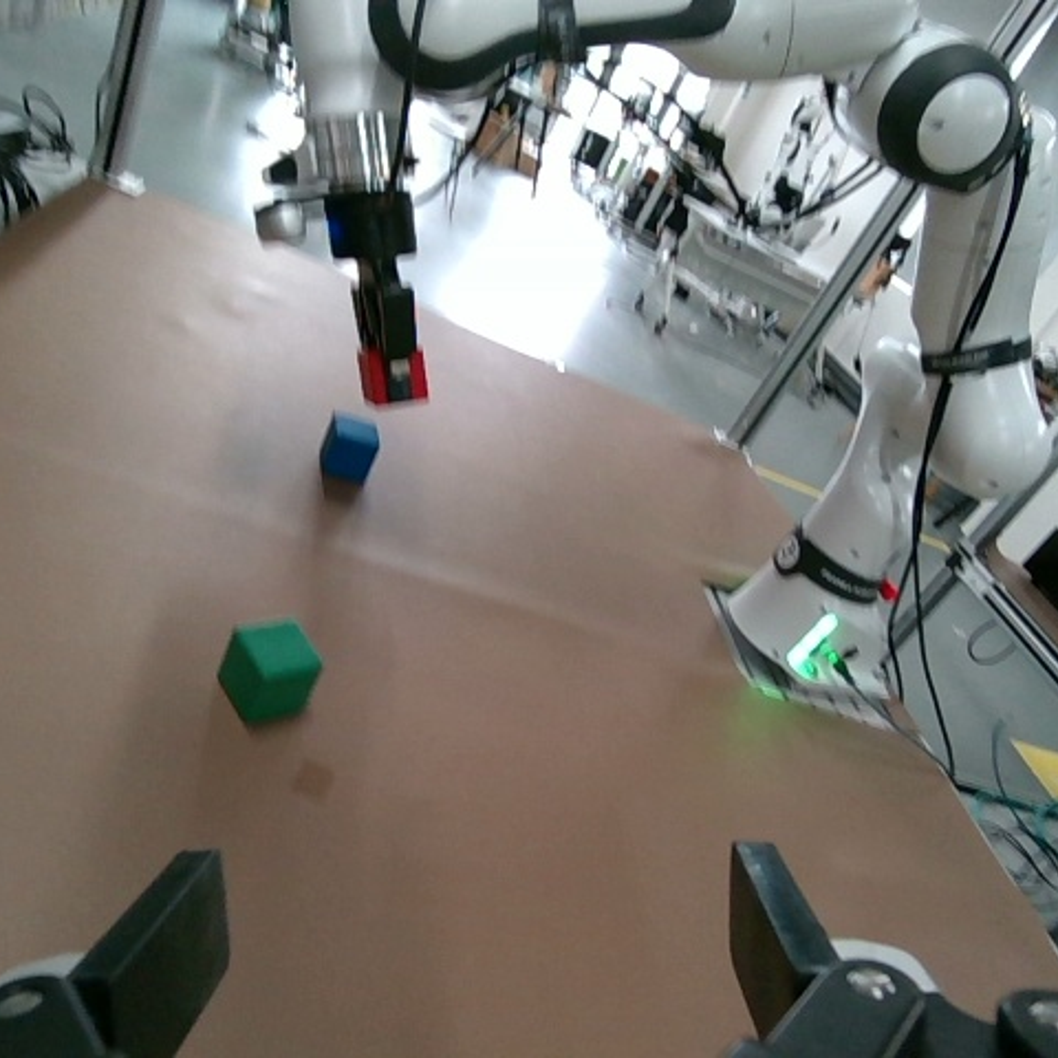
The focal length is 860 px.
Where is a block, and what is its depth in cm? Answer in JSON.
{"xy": [272, 666], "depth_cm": 61.1}
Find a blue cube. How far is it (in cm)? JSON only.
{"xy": [349, 441], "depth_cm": 92.3}
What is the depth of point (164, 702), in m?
0.603
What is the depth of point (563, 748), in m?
0.760
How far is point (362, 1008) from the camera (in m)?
0.492
